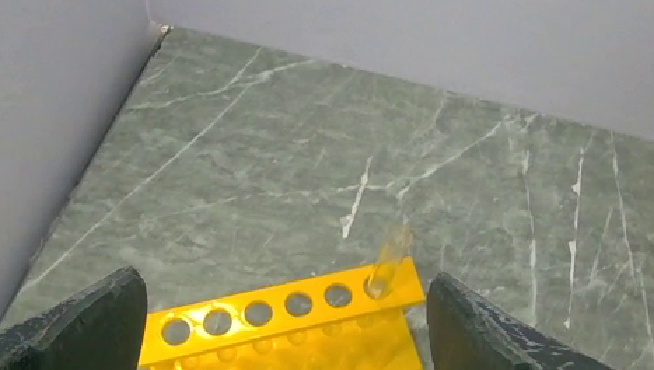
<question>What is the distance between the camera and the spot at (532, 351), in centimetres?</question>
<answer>Roughly 9.4 centimetres from the viewpoint.</answer>
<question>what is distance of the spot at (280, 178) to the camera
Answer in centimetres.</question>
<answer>Depth: 63.7 centimetres.</answer>
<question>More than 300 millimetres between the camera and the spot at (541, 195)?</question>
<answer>yes</answer>
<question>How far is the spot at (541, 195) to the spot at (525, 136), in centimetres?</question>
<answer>It's about 7.7 centimetres.</answer>
